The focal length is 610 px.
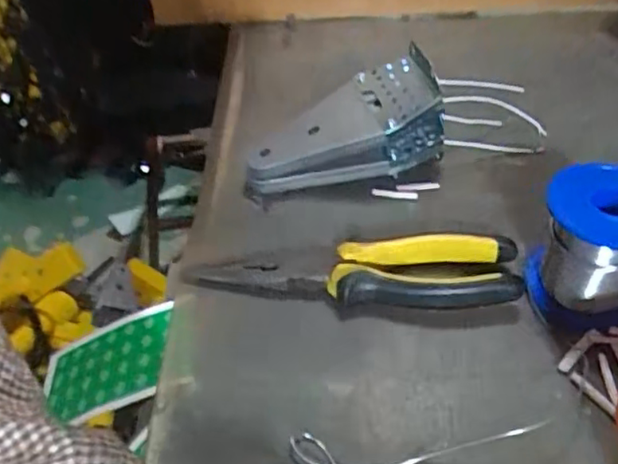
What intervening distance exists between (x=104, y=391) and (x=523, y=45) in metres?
0.451

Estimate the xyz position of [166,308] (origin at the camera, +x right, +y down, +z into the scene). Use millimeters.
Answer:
(-83, 44, 360)

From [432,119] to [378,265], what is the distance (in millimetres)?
112

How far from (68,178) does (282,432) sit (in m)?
1.897

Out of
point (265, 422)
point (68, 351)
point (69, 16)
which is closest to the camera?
point (265, 422)

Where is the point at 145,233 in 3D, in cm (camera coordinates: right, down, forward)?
(-41.6, 0.3, 158.0)

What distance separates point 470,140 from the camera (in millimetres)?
425

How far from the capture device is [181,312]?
1.150 ft

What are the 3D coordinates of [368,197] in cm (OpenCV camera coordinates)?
(4.0, -2.3, 40.8)

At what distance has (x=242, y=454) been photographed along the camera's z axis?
283 mm

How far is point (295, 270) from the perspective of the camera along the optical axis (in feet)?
1.129

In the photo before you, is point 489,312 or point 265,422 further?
point 489,312

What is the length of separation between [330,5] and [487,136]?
276mm

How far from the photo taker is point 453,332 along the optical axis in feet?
1.065

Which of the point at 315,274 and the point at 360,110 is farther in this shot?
the point at 360,110

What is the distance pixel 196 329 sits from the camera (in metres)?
0.339

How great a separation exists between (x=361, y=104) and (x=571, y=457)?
0.246 meters

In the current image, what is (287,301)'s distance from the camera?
0.343 metres

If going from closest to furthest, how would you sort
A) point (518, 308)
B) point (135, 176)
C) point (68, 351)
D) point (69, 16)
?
point (518, 308), point (68, 351), point (69, 16), point (135, 176)

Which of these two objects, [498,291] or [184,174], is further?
[184,174]

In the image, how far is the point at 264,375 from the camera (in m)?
0.311

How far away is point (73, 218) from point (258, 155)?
152.9 cm

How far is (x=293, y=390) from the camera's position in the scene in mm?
306
